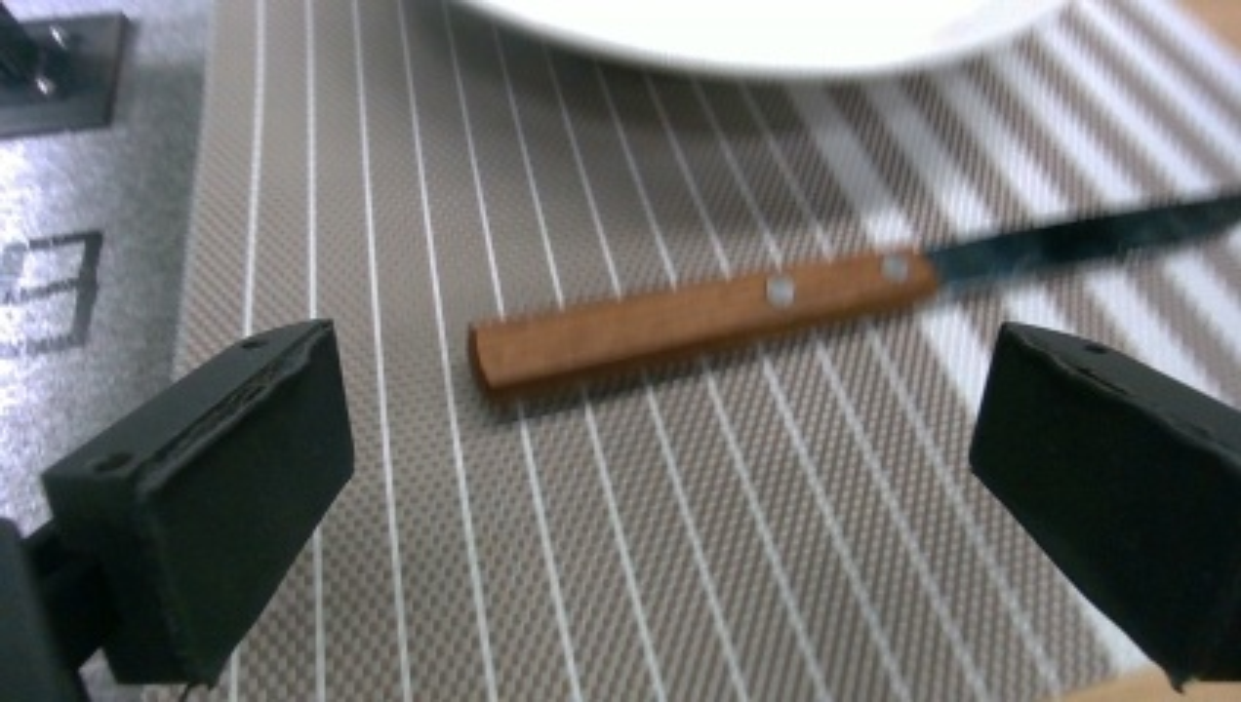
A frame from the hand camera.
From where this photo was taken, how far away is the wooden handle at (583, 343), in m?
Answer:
0.12 m.
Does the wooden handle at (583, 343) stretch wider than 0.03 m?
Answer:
No.
